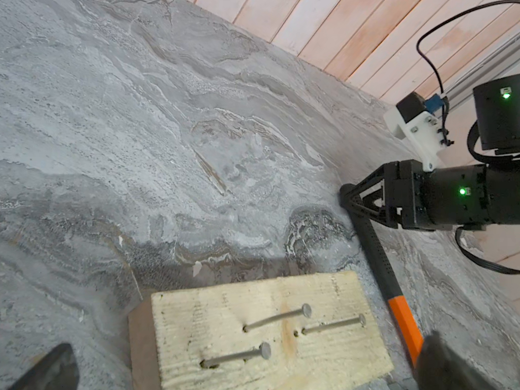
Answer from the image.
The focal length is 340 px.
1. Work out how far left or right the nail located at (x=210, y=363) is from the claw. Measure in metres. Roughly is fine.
0.02 to the left
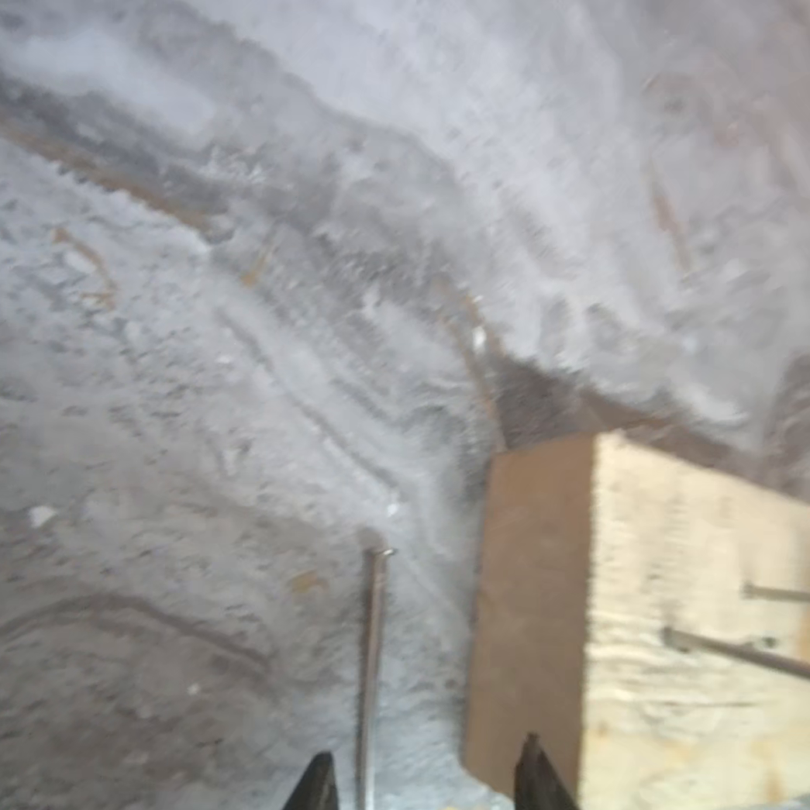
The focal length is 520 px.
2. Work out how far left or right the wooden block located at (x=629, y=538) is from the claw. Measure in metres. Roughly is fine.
0.04 to the right
